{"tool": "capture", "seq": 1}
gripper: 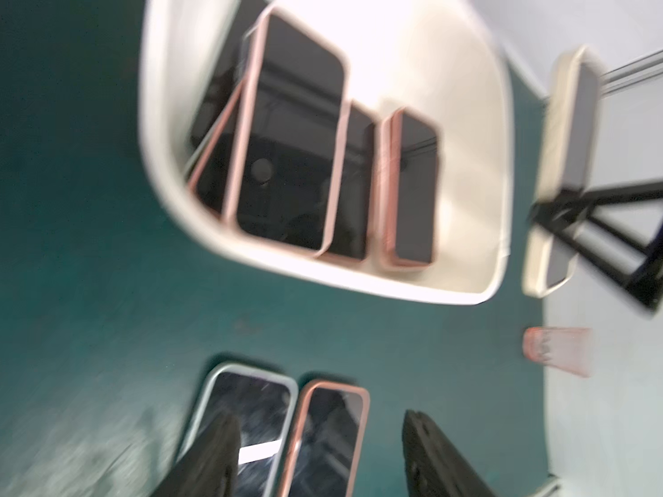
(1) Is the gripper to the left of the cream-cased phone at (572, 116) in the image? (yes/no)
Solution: yes
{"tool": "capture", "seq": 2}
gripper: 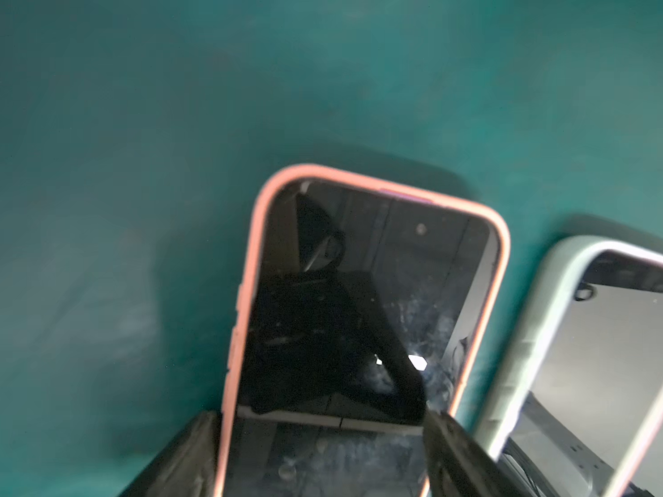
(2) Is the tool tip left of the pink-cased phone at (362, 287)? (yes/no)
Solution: yes
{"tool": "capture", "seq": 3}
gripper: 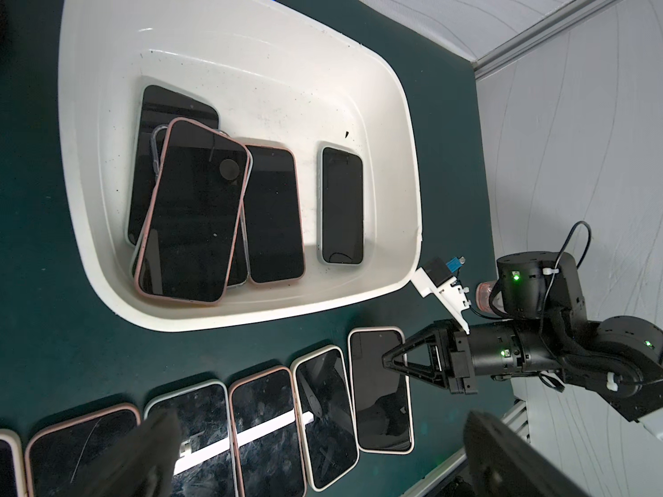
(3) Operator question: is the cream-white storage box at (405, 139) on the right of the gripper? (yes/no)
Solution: yes
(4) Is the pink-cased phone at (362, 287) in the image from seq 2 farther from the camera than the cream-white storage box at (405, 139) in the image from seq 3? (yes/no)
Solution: no
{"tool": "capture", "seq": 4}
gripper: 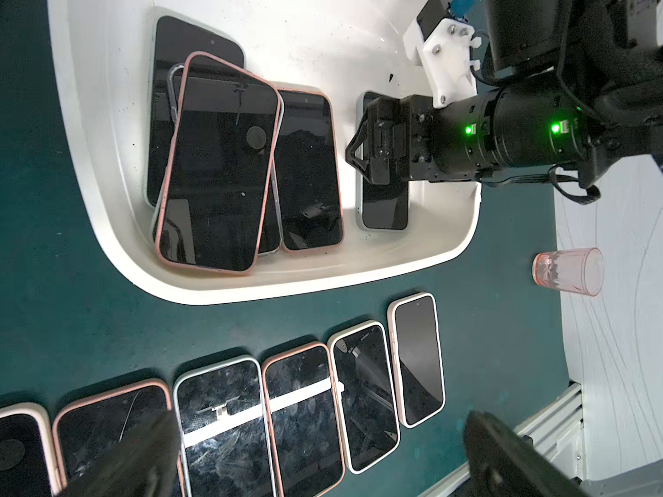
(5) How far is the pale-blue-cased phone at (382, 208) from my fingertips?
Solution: 285mm
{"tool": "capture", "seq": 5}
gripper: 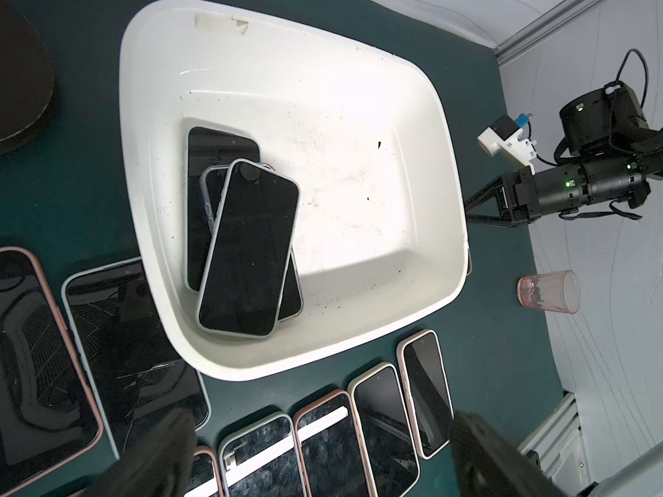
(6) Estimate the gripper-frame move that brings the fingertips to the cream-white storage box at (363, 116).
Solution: 53mm right, 67mm up, 378mm forward
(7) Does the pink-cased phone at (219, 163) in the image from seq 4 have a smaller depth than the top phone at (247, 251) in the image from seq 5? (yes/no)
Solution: yes
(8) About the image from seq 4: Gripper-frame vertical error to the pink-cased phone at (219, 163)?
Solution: 48mm up
